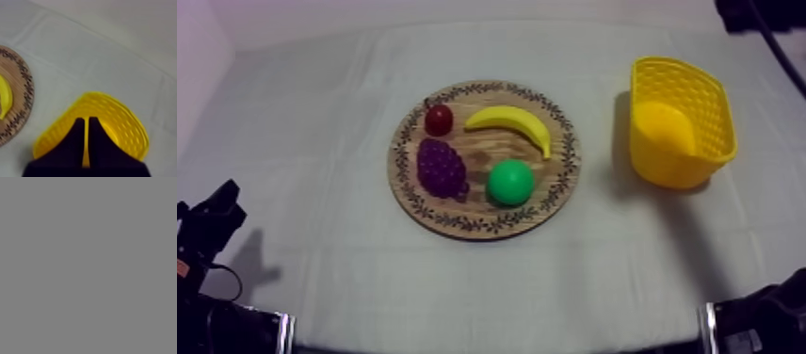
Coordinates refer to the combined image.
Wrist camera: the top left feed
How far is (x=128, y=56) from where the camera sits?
0.580 m

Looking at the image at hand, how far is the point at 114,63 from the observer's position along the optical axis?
1.821ft

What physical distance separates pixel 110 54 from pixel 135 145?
297mm

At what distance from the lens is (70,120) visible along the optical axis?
400 millimetres

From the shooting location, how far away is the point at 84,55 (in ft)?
1.778

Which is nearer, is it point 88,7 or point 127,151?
point 127,151

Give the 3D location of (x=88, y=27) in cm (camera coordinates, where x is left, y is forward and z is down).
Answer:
(0.0, 59.4, -20.7)

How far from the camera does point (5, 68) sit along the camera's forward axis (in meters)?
0.461

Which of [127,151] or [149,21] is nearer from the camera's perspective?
[127,151]

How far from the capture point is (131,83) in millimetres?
537

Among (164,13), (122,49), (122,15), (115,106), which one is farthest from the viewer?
(122,49)

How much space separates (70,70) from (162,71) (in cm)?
31.2

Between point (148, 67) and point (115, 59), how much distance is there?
0.390ft

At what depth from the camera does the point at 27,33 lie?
533 millimetres

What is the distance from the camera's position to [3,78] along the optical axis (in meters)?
0.419

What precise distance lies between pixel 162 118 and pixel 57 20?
1.523 ft

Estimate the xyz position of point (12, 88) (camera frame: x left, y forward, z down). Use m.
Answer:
(0.195, 0.441, 0.000)
